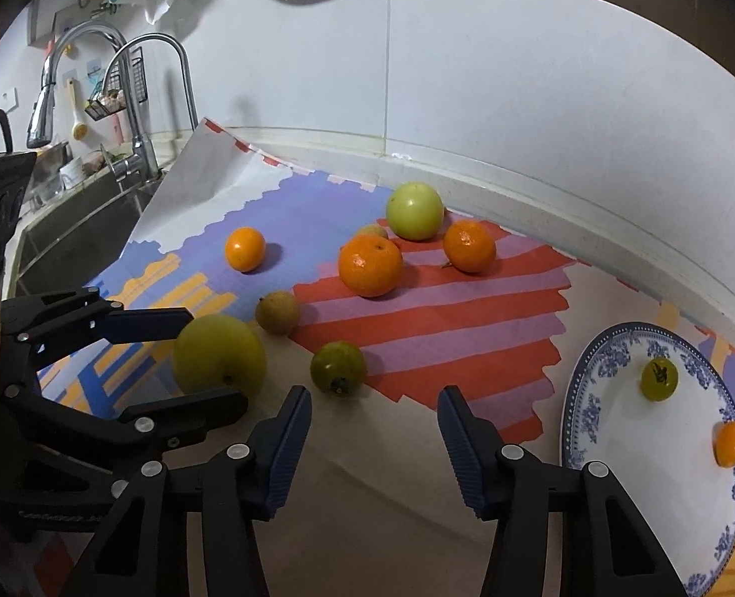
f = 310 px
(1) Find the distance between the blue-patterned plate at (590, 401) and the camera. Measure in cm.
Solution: I'd estimate 13.1 cm.
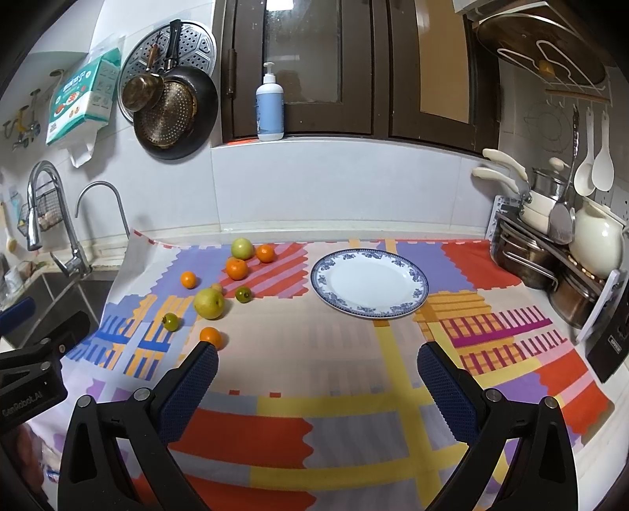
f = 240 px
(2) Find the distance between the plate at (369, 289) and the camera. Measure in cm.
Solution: I'd estimate 42.1 cm.
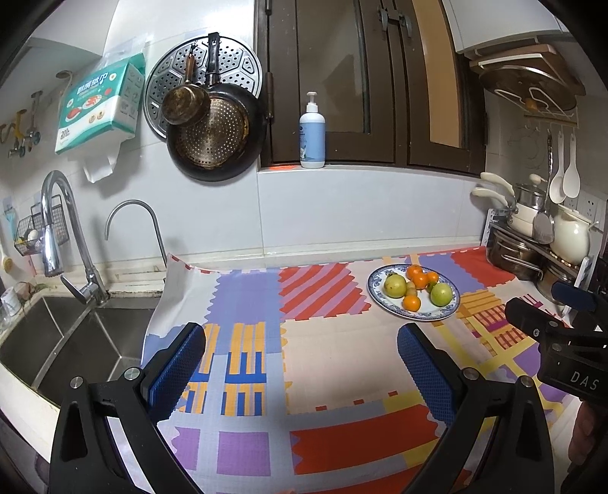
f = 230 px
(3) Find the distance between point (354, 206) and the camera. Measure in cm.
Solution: I'd estimate 54.9 cm.
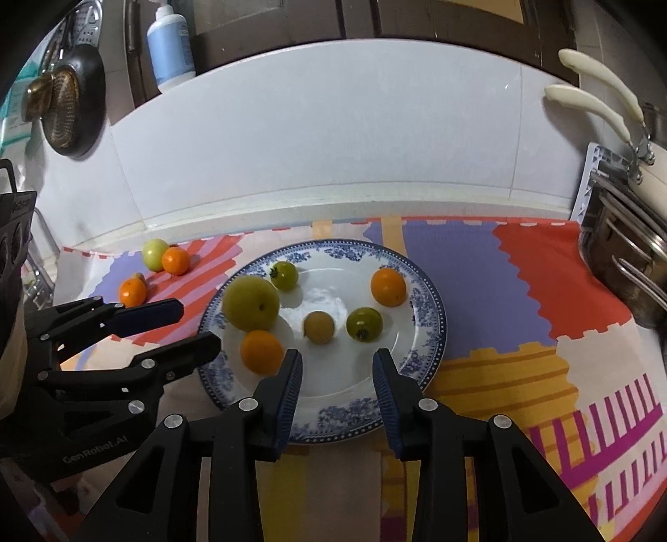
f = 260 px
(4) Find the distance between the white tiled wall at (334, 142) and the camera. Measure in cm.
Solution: I'd estimate 26.6 cm.
